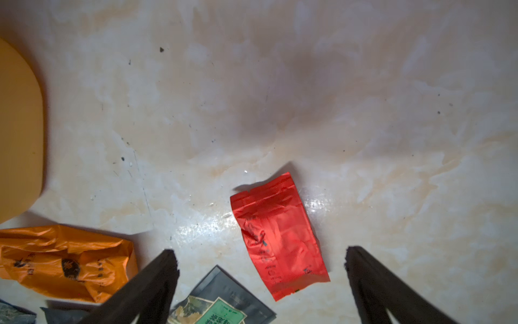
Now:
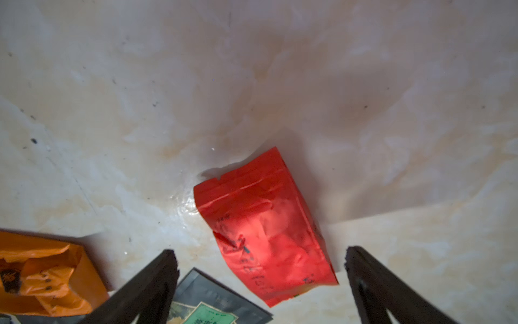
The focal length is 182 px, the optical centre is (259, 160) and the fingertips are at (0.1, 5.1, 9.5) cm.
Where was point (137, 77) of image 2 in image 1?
[205, 124]
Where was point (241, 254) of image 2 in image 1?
[260, 247]
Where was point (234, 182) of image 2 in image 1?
[259, 193]
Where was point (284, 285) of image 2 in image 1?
[289, 275]
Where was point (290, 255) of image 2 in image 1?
[295, 247]
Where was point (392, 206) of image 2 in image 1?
[365, 218]
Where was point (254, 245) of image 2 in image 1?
[270, 239]
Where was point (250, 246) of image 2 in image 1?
[268, 239]
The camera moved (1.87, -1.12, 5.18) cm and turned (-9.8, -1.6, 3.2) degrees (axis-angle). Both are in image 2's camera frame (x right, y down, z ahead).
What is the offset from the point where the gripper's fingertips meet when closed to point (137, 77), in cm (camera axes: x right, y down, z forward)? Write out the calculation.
Same point in image 1: (205, 124)
Lens distortion: small
Without the rotation = (205, 124) rotated by (9.8, 1.6, -3.2) degrees = (205, 94)
Shift in x = 205 - 137 = 68 px
Pixels from centre = 205 - 259 = -54 px
Depth = (focal length × move right - pixels from centre × move ahead) / shift = (182 × 1.87 - (-54) × 5.18) / 68 = (340.34 - (-279.72)) / 68 = 620.06 / 68 = 9.1 cm
Right of the camera ≈ -6.1 cm
Down from the camera ≈ -3.9 cm
Offset = (right, down, depth) - fingertips = (-6.1, -3.9, 9.1) - (0.1, 5.1, 9.5) = (-6.2, -9.0, -0.4) cm
Would closing now pinch that exact spot? no
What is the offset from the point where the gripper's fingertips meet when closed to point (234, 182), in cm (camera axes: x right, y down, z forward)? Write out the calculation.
Same point in image 1: (259, 193)
Lens distortion: small
Without the rotation = (259, 193) rotated by (9.8, 1.6, -3.2) degrees = (265, 161)
Shift in x = 265 - 234 = 31 px
Pixels from centre = 265 - 259 = 6 px
Depth = (focal length × move right - pixels from centre × move ahead) / shift = (182 × 1.87 - 6 × 5.18) / 31 = (340.34 - 31.08) / 31 = 309.26 / 31 = 10.0 cm
Right of the camera = (x - centre x) × depth / focal length = (234 - 259) × 10.0 / 182 = -1.4 cm
Down from the camera = (y - centre y) × depth / focal length = (182 - 160) × 10.0 / 182 = 1.2 cm
Offset = (right, down, depth) - fingertips = (-1.4, 1.2, 10.0) - (0.1, 5.1, 9.5) = (-1.5, -3.9, 0.5) cm
Would closing now pinch that exact spot? no
